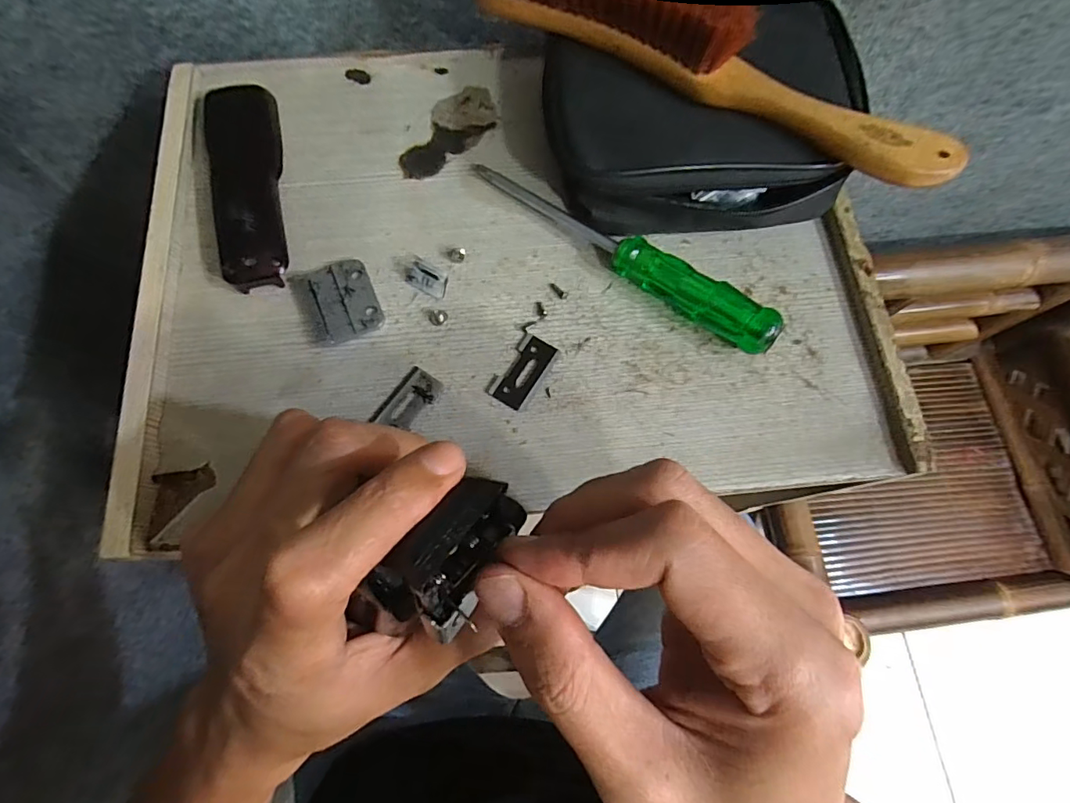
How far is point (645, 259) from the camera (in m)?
0.262
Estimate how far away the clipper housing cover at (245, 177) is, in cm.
28.6
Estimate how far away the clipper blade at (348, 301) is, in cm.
27.2
